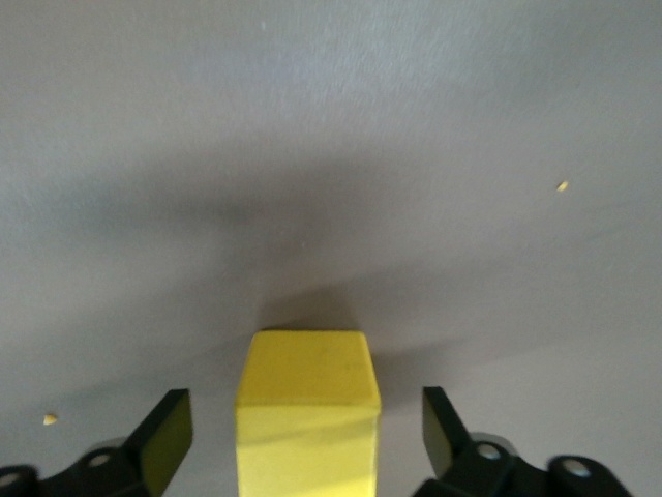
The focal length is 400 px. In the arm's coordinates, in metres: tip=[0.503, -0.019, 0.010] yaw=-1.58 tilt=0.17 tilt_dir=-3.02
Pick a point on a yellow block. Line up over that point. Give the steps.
Yellow block: pixel (306, 413)
Spot straight below the gripper: (307, 395)
Error right in the picture ≈ 0.001 m
Error up in the picture ≈ 0.018 m (measured in the arm's xy plane; from this camera angle, the point appears below the landing spot)
Picture right, in the arm's axes = (cos(yaw), sin(yaw)) = (cos(-1.58), sin(-1.58)) = (-0.009, -1.000)
Picture up, in the arm's axes = (-sin(yaw), cos(yaw)) = (1.000, -0.009)
Move = error right × picture right + error up × picture up = 0.001 × (-0.009, -1.000) + 0.018 × (1.000, -0.009) = (0.018, -0.001) m
Target = tip + move = (0.503, -0.019) + (0.018, -0.001) = (0.521, -0.020) m
Length of the move = √(0.018² + (-0.001)²) = 0.018 m
Lined up to begin with (within 0.02 m)? 0.018 < 0.02, so yes
